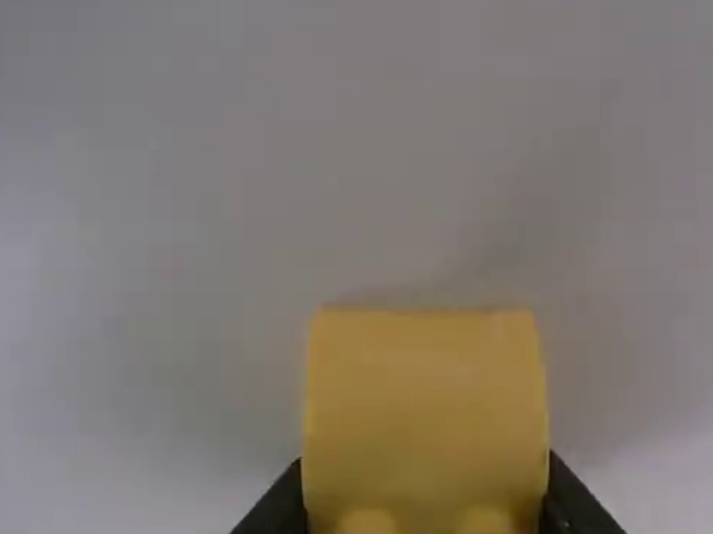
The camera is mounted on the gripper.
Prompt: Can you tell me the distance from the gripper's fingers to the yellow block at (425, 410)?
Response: 2.8 centimetres

